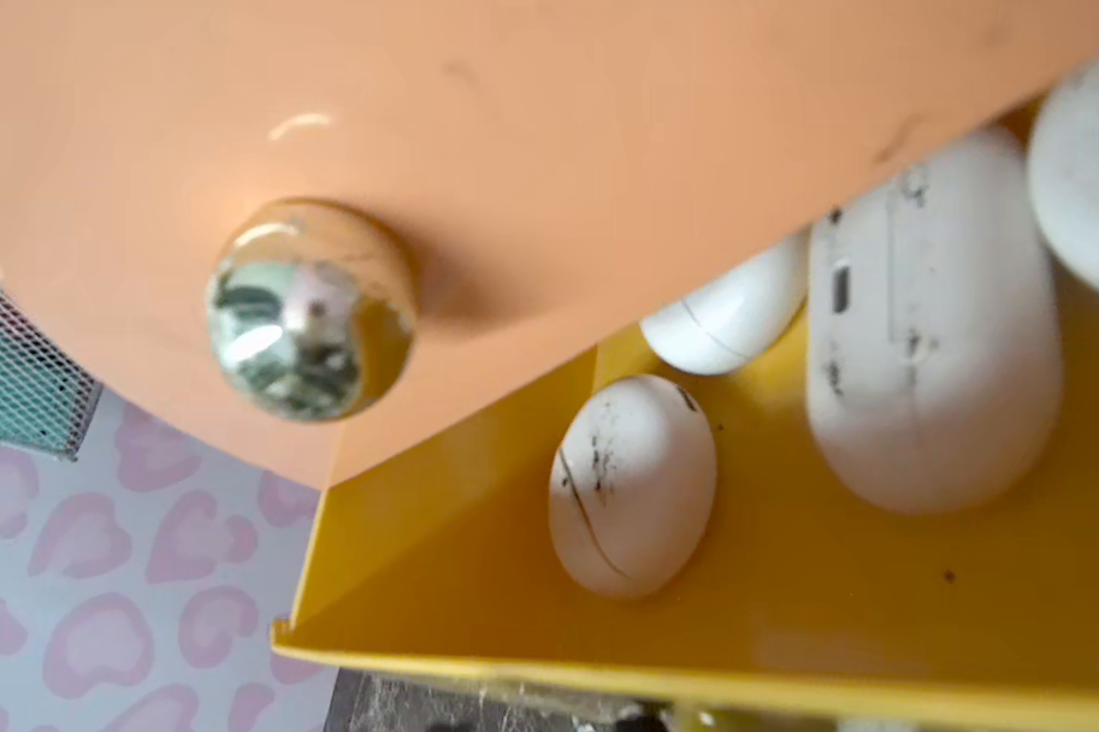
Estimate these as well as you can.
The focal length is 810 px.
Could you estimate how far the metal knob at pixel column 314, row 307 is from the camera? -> 7.4 cm
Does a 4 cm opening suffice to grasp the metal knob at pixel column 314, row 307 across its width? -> yes
